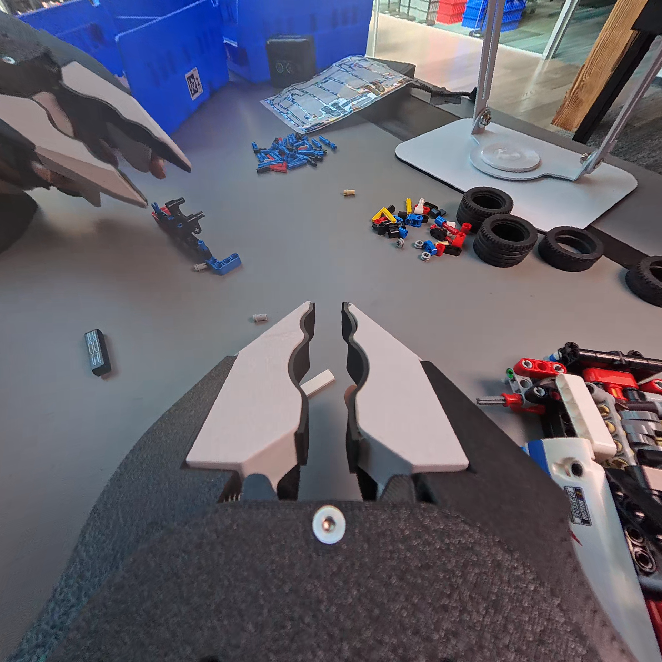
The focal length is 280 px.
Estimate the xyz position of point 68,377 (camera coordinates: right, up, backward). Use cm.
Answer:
(-17.6, -3.1, -18.7)

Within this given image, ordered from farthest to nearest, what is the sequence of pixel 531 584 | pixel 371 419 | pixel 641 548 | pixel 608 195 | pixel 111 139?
pixel 608 195 → pixel 111 139 → pixel 641 548 → pixel 371 419 → pixel 531 584

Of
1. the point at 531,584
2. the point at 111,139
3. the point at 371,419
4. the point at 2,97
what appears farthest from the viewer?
the point at 111,139

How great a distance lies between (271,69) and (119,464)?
60.9 cm

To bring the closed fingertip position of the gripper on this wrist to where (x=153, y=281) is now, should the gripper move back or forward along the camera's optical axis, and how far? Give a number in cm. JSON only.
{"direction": "forward", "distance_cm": 8.3}

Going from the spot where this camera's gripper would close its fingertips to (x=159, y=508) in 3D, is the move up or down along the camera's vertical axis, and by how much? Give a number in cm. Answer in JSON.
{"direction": "down", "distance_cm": 5.0}

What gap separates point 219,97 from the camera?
18.62 inches

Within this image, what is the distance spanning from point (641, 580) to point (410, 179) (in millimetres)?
339

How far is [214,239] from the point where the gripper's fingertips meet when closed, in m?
0.17

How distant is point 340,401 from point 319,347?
0.04m

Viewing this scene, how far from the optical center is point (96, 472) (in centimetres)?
15.4

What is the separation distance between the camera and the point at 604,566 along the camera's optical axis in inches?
3.57

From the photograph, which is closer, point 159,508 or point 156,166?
point 159,508

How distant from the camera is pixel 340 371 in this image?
0.18m

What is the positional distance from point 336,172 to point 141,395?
0.30 metres

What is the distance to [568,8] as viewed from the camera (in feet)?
8.25

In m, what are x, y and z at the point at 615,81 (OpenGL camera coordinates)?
(1.307, 1.145, -1.273)

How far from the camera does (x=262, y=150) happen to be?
0.35 m

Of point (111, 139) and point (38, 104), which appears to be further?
point (111, 139)

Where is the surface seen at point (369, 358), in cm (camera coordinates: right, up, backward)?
(1.3, -0.9, -9.5)

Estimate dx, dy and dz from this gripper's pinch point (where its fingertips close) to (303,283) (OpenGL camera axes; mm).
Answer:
(-23, 25, -78)

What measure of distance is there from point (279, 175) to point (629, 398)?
1.172 feet

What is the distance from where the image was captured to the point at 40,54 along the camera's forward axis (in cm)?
19.3

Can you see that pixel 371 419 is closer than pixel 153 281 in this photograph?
Yes

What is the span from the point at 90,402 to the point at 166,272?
0.12 metres

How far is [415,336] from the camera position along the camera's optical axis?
0.20 meters

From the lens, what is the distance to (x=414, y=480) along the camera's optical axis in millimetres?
62
